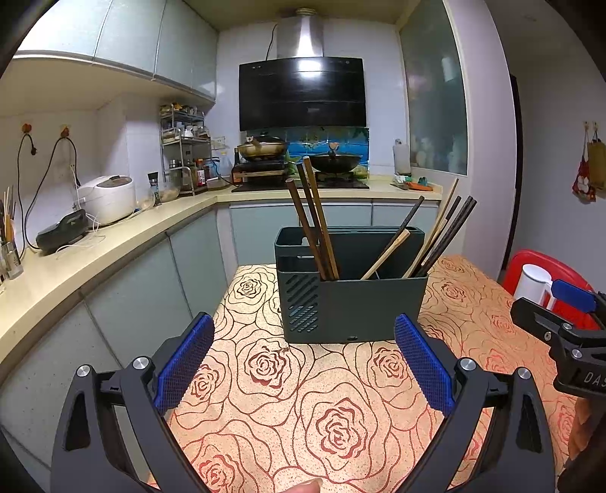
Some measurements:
| the spot at (x=328, y=361) camera range (centimetres) | 30.7 |
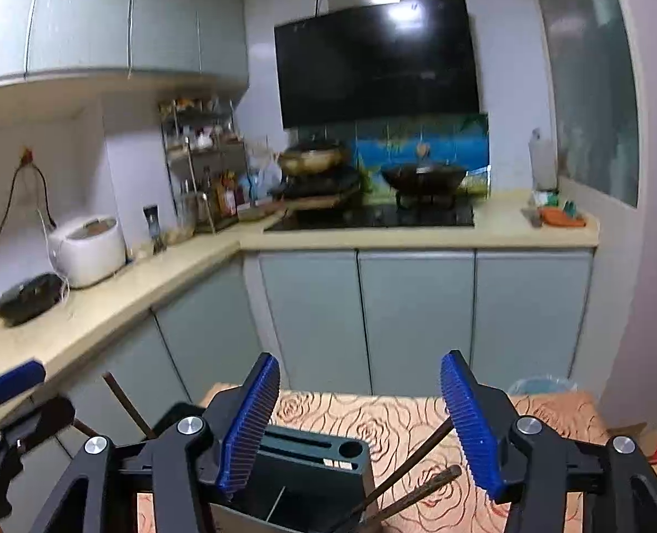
| the spot at (x=597, y=254) camera range (centimetres) | 77.2 |
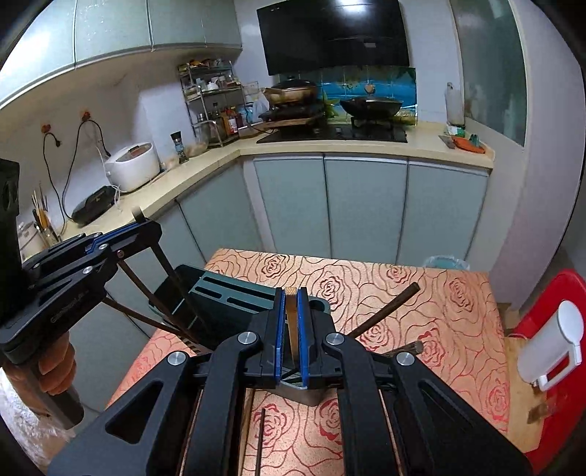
| the spot at (x=346, y=319) camera range (centimetres) | 35.6 |
